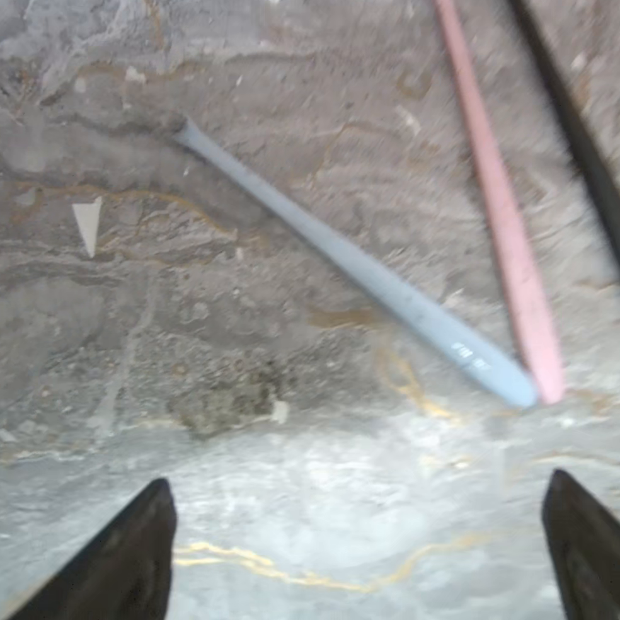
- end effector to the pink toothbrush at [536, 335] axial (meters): 0.07
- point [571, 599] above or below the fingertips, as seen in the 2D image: below
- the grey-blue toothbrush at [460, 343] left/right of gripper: right
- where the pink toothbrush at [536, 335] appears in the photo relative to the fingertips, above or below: above
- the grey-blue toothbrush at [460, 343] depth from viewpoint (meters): 0.17
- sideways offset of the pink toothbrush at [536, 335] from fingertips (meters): 0.07 to the right
